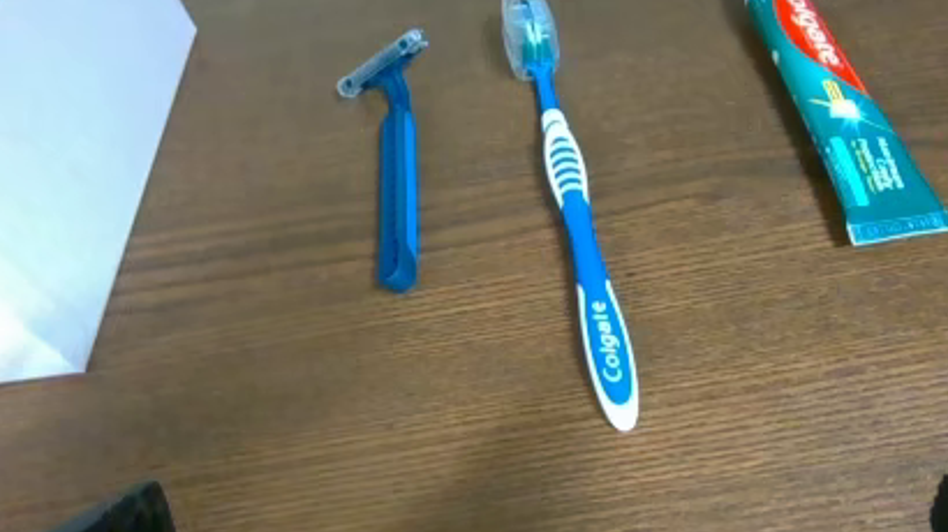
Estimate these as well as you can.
In a horizontally flipped copy of this photo, which side would the toothpaste tube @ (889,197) be on compared with the handle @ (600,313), left or right?
Left.
For a vector drawn from the toothpaste tube to the handle in image coordinates, does its horizontal component point left or right?
Left.
